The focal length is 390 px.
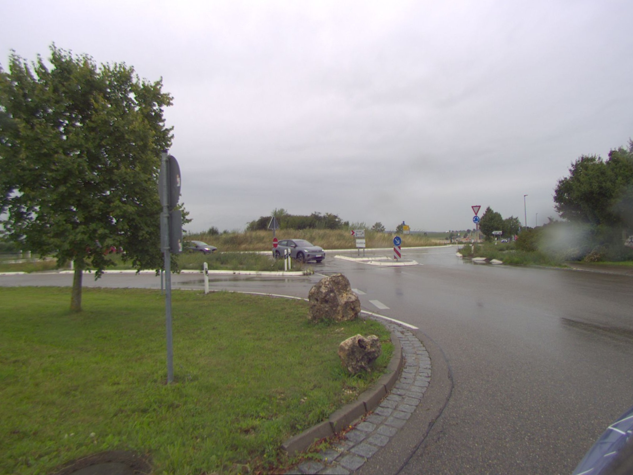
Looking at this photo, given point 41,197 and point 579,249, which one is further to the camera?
point 579,249

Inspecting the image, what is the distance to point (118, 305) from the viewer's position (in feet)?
35.8

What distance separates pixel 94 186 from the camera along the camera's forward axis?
814cm

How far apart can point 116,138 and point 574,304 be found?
10735 mm

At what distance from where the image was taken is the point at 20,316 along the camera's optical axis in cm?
819

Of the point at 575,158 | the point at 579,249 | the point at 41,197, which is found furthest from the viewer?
the point at 575,158

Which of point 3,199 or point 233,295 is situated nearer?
point 3,199

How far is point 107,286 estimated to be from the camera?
59.0ft

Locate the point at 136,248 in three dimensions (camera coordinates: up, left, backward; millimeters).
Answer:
(-237, 3955, -8497)

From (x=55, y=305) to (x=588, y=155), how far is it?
32.3 meters

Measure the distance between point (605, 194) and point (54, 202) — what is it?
24.9m

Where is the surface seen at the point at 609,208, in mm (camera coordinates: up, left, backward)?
(1501, -15934, -21838)

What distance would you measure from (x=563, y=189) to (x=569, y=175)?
1.09m

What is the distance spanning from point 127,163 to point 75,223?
64.8 inches

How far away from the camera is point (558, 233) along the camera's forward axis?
87.6 feet

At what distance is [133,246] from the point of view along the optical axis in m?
8.58

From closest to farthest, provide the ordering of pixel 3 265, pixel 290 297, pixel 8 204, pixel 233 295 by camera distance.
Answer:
pixel 8 204
pixel 290 297
pixel 233 295
pixel 3 265

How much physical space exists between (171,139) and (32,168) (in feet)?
10.2

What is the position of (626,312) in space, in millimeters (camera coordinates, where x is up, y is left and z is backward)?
(-1429, -6165, -8016)

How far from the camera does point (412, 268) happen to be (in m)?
21.1

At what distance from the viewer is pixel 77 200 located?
25.0 ft

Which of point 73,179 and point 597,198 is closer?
point 73,179

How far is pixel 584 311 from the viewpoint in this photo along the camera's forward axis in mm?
8229
